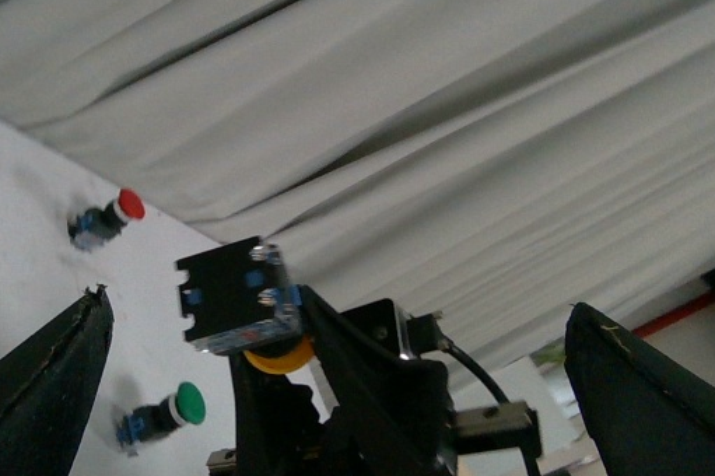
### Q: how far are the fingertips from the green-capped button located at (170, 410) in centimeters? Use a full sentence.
Right now, the green-capped button located at (170, 410) is 42.9 cm from the gripper tips.

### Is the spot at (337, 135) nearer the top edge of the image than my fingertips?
Yes.

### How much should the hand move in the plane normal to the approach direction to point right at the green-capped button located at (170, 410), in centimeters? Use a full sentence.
To center the green-capped button located at (170, 410) on the tool axis, the gripper moves 10.4 cm left and 34.2 cm down.

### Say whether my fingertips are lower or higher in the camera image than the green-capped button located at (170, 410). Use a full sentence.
The fingertips are higher in the camera image.

